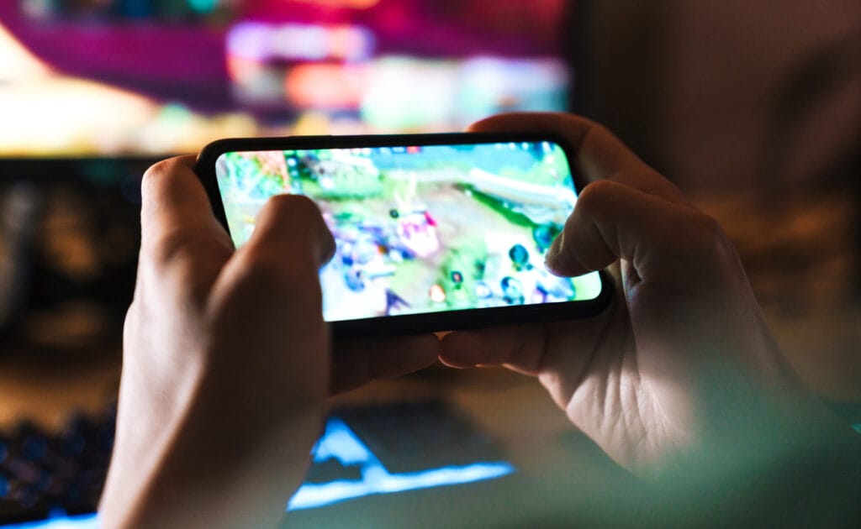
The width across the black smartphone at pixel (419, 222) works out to 7.1 centimetres.
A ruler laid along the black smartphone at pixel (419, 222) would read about 15.0 centimetres.
